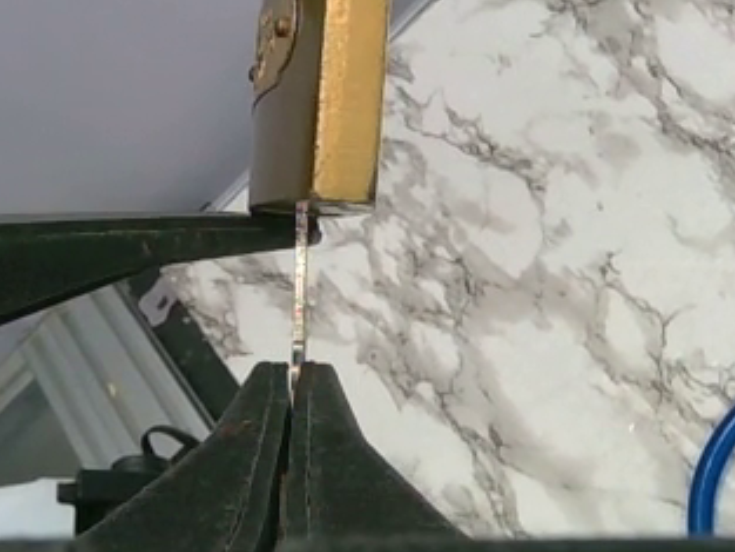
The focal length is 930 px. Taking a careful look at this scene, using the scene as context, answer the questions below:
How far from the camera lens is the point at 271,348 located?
61.0 centimetres

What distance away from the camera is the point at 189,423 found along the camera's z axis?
0.615 metres

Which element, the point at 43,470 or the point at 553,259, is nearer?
the point at 553,259

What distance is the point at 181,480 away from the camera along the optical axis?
0.095 meters

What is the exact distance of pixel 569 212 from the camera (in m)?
0.556

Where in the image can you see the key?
(301, 311)

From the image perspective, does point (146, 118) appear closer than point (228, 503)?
No

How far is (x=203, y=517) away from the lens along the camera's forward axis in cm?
8.6

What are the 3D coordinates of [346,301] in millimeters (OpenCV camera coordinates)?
(-14, 17, 600)

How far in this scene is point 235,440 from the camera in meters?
0.107

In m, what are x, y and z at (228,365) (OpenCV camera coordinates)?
(-0.094, 0.060, 0.620)

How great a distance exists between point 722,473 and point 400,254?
0.235 metres

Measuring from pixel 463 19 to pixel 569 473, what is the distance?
33.5 centimetres

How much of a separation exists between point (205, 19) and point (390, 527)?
60.5cm

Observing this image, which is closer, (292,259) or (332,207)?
(332,207)

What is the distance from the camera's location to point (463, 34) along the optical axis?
0.653m

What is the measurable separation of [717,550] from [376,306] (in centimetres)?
55.3

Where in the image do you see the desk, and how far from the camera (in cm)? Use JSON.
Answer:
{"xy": [705, 118], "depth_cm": 54.4}

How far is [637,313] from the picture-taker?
511 millimetres
